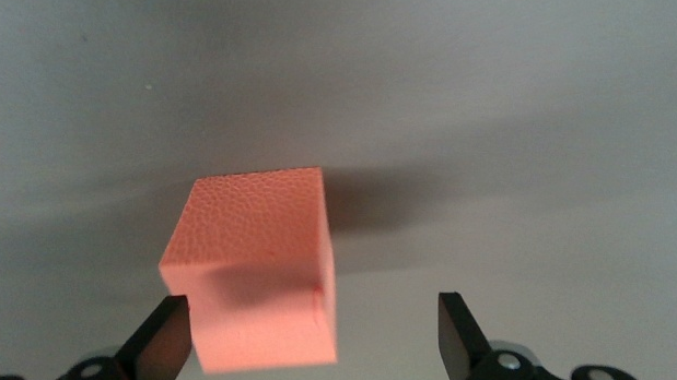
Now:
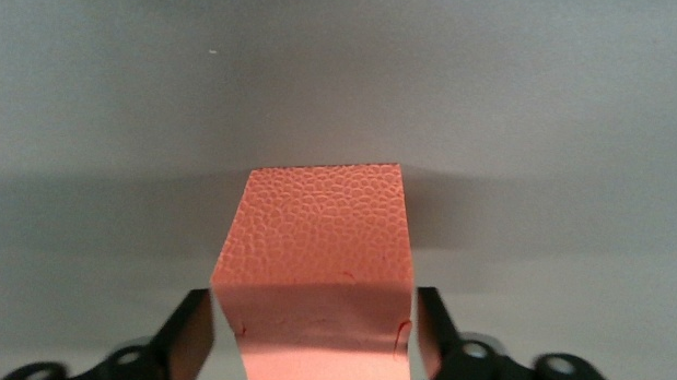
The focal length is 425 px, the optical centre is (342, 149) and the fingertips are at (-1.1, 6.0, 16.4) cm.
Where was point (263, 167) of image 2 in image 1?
[206, 176]
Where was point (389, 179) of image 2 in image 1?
[311, 179]
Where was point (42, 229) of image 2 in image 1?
[27, 257]
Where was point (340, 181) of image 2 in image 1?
[270, 183]
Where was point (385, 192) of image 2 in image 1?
[306, 189]
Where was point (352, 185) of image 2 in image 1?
[280, 185]
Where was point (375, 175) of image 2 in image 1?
[299, 176]
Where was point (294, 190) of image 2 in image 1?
[231, 192]
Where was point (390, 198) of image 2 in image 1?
[310, 193]
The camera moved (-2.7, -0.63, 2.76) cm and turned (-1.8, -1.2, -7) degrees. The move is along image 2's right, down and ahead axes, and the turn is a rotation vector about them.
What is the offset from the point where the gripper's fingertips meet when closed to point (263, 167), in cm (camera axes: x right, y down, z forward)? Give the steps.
In image 1: (206, 176)
Lens distortion: small
Corrected for the turn = (206, 176) rotated by (1.8, 1.2, 7) degrees = (214, 146)
Shift in x = 214 - 263 = -49 px
Pixels from centre = 214 - 342 = -128 px
Depth = (focal length * move right - pixels from centre * move ahead) / shift = (425 * (-2.7) - (-128) * 2.76) / (-49) = (-1147.5 - (-353.28)) / (-49) = -794.22 / (-49) = 16.2 cm
Right of the camera = (x - centre x) * depth / focal length = (263 - 342) * 16.2 / 425 = -3.0 cm
Down from the camera = (y - centre y) * depth / focal length = (167 - 149) * 16.2 / 425 = 0.7 cm
From the fingertips = (right, down, depth) - fingertips = (-3.0, 0.7, 16.2) - (-1.1, 6.0, 16.4) = (-1.9, -5.3, -0.2) cm
Between the fingers? no
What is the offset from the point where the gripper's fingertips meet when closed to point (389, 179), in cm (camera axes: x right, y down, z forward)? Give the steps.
In image 1: (311, 179)
Lens distortion: small
Corrected for the turn = (311, 179) rotated by (1.8, 1.2, 7) degrees = (317, 162)
Shift in x = 317 - 389 = -72 px
Pixels from centre = 317 - 342 = -25 px
Depth = (focal length * move right - pixels from centre * move ahead) / shift = (425 * (-2.7) - (-25) * 2.76) / (-72) = (-1147.5 - (-69)) / (-72) = -1078.5 / (-72) = 15.0 cm
Right of the camera = (x - centre x) * depth / focal length = (389 - 342) * 15.0 / 425 = 1.7 cm
Down from the camera = (y - centre y) * depth / focal length = (179 - 149) * 15.0 / 425 = 1.1 cm
From the fingertips = (right, down, depth) - fingertips = (1.7, 1.1, 15.0) - (-1.1, 6.0, 16.4) = (2.8, -4.9, -1.4) cm
Between the fingers? no
